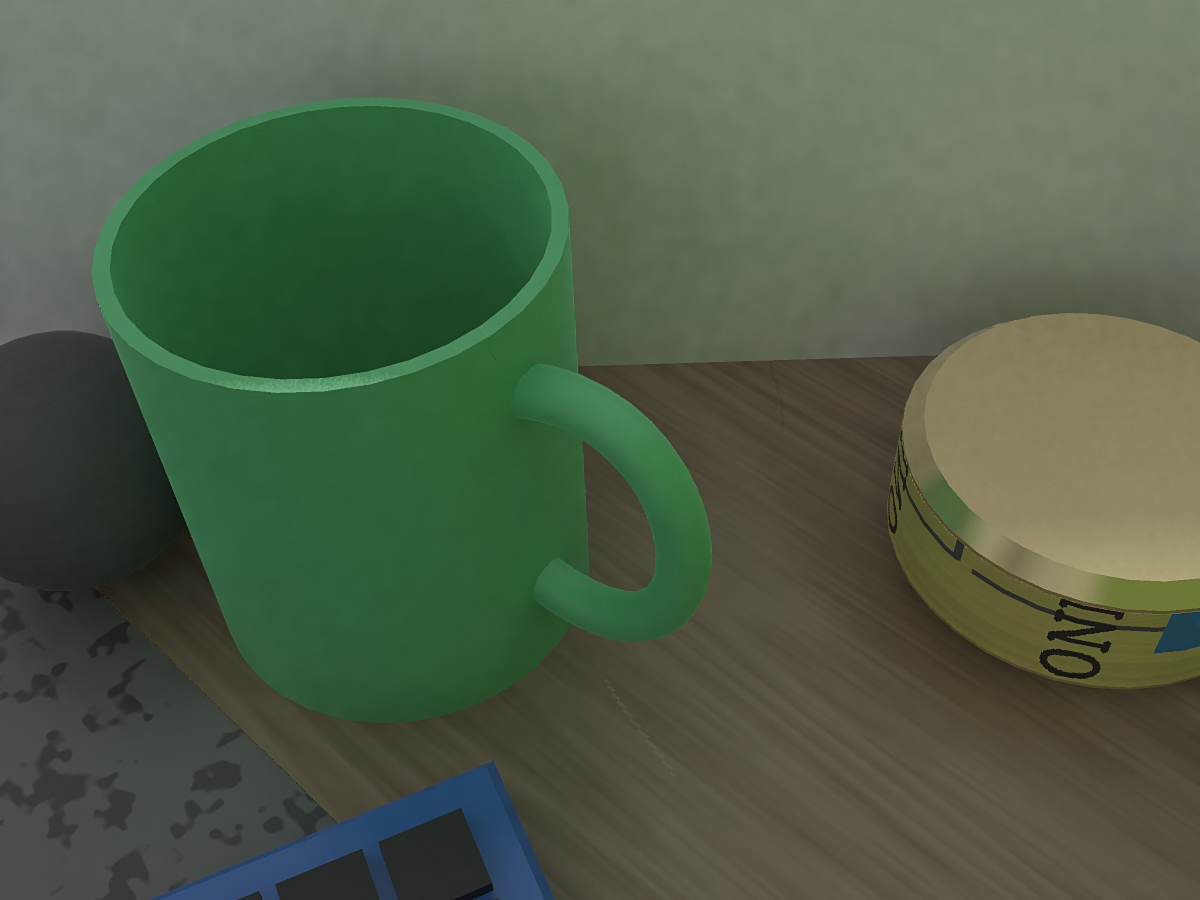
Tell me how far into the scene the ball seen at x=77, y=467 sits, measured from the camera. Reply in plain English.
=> Its depth is about 0.266 m.
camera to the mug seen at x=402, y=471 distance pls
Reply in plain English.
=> The depth is 0.224 m.
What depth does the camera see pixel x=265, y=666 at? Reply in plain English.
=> The depth is 0.277 m.
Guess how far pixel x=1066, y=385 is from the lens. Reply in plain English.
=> 0.289 m or so.
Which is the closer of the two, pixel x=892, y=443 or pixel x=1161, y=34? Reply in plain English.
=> Pretty sure it's pixel x=1161, y=34.
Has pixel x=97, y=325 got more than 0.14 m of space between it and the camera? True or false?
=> true
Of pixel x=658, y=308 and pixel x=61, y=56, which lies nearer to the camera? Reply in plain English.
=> Pretty sure it's pixel x=61, y=56.
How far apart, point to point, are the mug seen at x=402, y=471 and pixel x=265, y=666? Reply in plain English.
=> Somewhere around 0.077 m.
